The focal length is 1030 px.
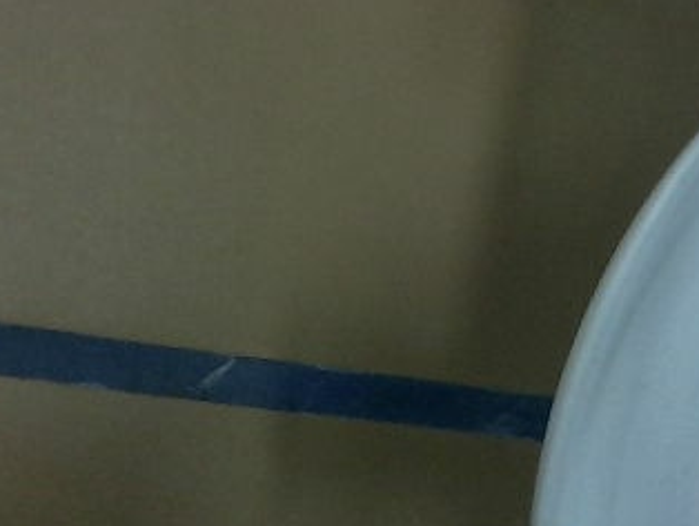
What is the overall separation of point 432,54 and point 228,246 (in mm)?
55

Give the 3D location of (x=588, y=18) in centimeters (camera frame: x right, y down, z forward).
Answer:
(4.9, -5.1, 20.9)

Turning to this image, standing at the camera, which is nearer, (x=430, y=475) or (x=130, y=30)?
(x=130, y=30)

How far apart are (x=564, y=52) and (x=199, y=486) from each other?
0.114 m

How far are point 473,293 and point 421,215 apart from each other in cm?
2.0

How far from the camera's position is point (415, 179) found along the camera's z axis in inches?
8.18

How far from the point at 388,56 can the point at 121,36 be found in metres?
0.051

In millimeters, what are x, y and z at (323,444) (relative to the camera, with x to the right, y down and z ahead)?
(-5, 37, 212)

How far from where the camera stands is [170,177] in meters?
0.201

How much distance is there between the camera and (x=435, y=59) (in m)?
0.205

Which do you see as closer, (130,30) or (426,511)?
(130,30)

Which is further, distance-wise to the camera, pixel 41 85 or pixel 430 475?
pixel 430 475

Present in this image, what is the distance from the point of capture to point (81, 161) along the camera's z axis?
0.198 metres

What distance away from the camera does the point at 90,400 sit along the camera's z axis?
204mm

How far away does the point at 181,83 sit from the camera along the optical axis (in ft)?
0.652

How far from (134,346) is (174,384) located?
0.035 feet

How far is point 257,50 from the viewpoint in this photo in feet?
0.656

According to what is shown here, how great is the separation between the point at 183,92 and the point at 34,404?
0.214 feet

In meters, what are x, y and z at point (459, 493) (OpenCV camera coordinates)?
(0.023, 0.048, 0.218)

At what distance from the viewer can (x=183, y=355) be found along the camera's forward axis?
205 millimetres

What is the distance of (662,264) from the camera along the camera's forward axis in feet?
0.672
